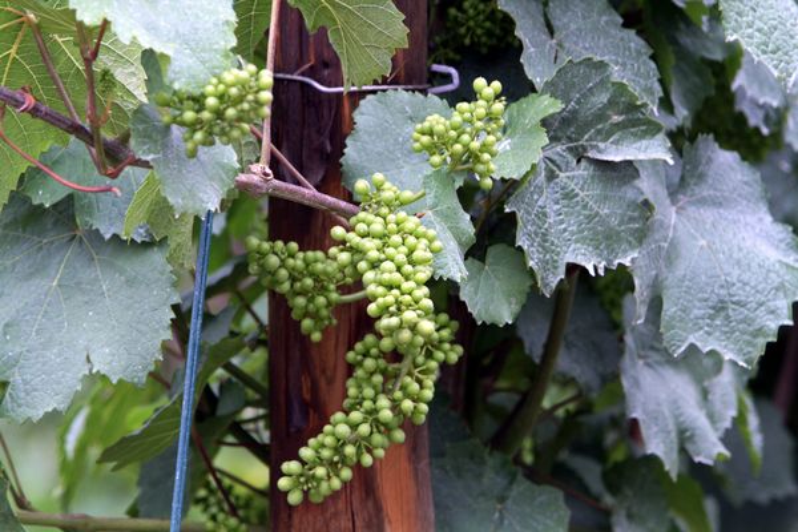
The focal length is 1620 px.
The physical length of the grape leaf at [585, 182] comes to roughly 4 inches.
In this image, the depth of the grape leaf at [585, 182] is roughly 31 inches.
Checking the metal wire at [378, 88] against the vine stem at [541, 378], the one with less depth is the metal wire.
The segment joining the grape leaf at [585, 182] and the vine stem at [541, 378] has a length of 7 inches.
